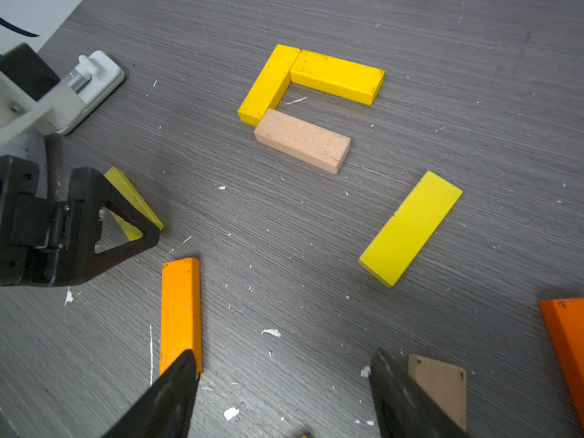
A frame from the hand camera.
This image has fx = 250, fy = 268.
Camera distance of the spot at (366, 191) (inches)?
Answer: That's 8.5 in.
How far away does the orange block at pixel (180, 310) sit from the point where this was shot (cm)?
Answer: Maybe 19.9 cm.
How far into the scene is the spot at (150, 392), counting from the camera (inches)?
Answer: The depth is 2.8 in.
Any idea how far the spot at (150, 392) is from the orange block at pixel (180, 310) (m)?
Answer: ~0.140 m
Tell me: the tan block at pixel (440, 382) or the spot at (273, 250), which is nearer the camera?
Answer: I'd say the tan block at pixel (440, 382).
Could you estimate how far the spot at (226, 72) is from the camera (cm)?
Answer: It's roughly 29.5 cm from the lens.
